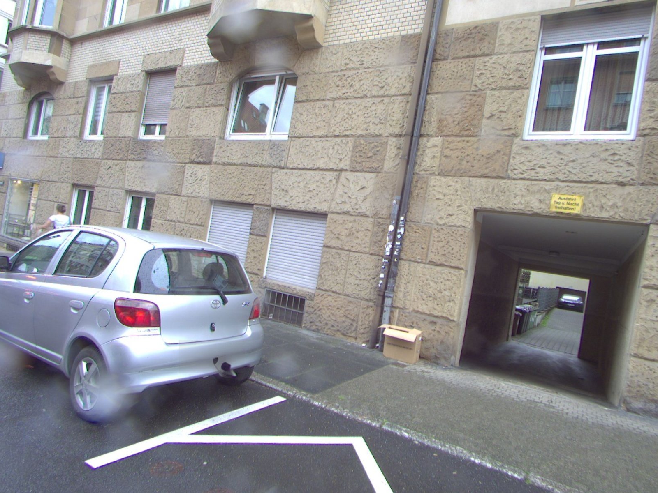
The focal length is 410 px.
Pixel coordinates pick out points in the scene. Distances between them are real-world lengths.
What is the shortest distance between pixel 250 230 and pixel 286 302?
1.71m

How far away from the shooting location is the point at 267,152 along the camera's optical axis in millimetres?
8553

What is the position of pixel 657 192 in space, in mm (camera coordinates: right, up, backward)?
(4091, 646, -4870)

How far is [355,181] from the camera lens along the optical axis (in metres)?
7.30

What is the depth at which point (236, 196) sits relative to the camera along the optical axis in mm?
8919

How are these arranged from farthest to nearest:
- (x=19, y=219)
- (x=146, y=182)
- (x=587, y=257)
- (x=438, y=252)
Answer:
(x=19, y=219)
(x=146, y=182)
(x=587, y=257)
(x=438, y=252)

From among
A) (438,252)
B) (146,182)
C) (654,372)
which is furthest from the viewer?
(146,182)

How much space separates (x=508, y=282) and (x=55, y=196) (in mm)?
14667

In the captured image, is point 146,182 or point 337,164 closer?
point 337,164

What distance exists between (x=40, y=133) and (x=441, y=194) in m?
15.0

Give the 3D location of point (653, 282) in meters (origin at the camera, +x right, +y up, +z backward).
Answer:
(4.02, -0.43, -4.81)

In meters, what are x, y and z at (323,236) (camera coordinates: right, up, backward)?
(-0.09, 0.19, -7.67)

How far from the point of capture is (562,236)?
287 inches

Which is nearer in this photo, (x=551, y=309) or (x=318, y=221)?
(x=318, y=221)

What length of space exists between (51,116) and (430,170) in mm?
15627

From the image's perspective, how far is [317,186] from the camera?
7749mm

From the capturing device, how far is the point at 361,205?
7156mm

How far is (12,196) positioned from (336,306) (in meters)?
14.7

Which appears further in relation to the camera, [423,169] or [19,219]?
[19,219]

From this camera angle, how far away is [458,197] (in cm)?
625

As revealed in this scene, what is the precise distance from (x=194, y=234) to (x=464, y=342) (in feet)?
20.9

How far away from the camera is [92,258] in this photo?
4.04 m

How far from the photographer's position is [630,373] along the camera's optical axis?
191 inches
